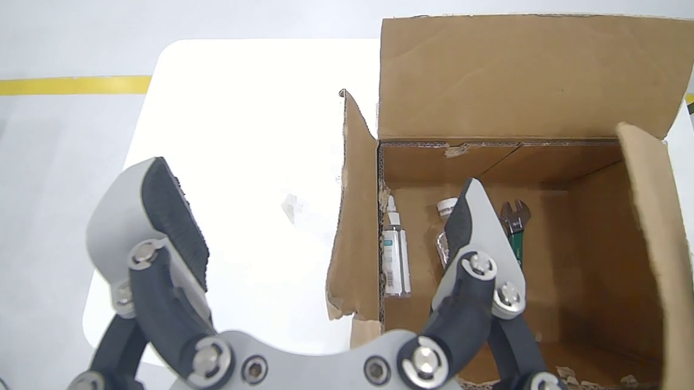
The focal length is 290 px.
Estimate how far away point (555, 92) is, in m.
0.272
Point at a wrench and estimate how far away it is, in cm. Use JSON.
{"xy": [513, 218], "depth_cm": 41.9}
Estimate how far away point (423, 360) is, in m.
0.055
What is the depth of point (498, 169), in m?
0.382
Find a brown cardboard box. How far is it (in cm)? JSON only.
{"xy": [559, 111], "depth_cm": 28.0}
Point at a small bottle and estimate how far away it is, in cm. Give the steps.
Pixel: (395, 242)
Edges: (389, 196), (398, 297)
Size in pixels = sqrt((398 - 389)**2 + (297 - 196)**2) = 101 px
Actual size ~ 14.1 cm
Depth = focal length * actual size / size in pixels = 290 * 14.1 / 101 = 40.5 cm
